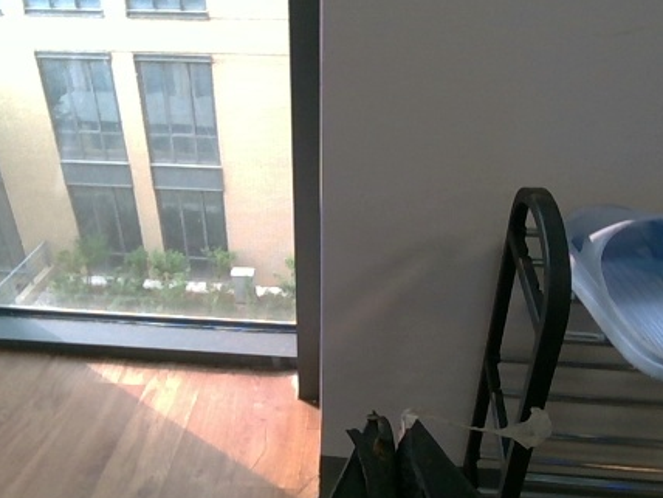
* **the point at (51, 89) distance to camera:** 1028 mm
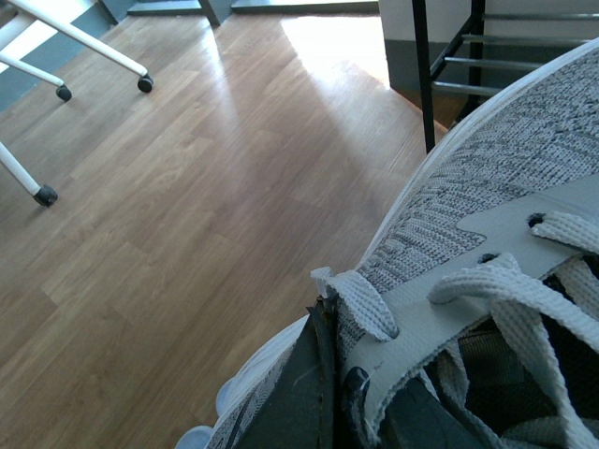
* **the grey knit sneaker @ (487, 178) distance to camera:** 95 mm
